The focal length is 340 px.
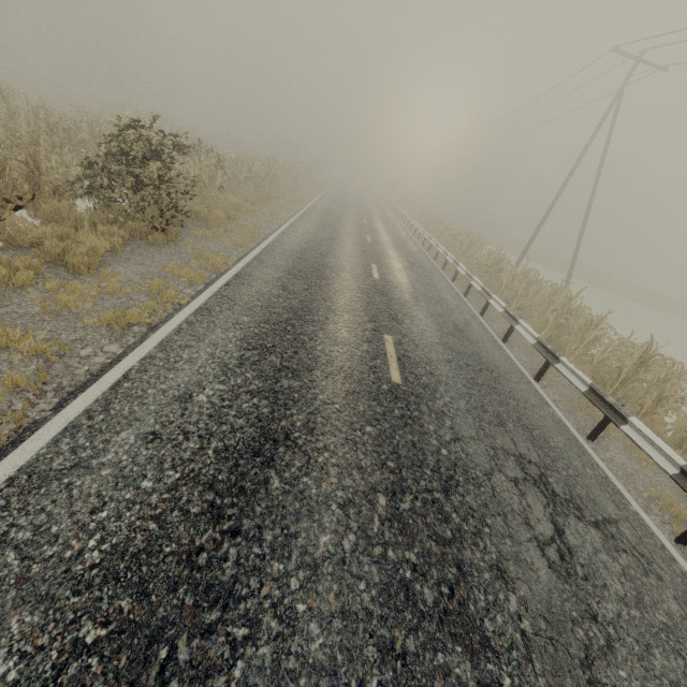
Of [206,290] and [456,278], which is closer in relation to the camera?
[206,290]

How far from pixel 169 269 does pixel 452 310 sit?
307 inches

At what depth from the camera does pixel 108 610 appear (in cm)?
216

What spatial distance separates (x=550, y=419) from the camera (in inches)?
254

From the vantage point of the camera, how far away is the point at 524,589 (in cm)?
313

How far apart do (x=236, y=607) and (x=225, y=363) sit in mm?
2965

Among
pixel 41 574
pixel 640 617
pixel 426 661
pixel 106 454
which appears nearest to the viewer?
pixel 41 574

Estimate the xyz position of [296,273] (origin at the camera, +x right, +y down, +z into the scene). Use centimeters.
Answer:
(-122, -184, 897)

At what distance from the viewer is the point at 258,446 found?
3.62m

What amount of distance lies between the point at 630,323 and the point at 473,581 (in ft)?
103

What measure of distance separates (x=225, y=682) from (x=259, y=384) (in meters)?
2.92

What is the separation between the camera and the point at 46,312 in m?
4.81

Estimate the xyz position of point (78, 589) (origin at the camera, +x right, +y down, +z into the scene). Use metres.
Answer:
(-1.70, 1.58, 2.20)

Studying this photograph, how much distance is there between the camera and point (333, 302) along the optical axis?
7883 millimetres

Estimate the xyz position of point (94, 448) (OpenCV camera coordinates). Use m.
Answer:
(-2.25, 0.95, 3.10)

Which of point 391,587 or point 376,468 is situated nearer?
point 391,587

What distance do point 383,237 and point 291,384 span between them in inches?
608

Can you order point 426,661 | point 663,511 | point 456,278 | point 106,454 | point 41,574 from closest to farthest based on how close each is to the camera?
1. point 41,574
2. point 426,661
3. point 106,454
4. point 663,511
5. point 456,278

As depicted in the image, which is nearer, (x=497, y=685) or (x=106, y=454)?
(x=497, y=685)

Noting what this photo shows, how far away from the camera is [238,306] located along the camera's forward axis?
6371 millimetres

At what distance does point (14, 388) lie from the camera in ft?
11.8

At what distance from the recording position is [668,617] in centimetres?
343
